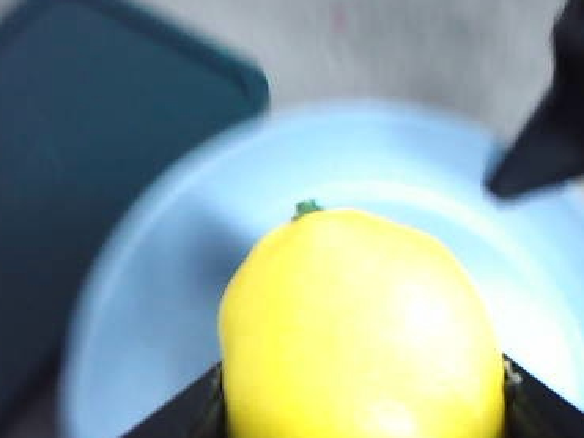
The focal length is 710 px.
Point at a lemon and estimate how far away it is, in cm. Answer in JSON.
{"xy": [362, 356], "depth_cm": 10.3}
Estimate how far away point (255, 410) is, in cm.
10.5
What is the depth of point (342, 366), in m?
0.10
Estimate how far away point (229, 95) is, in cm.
40.1
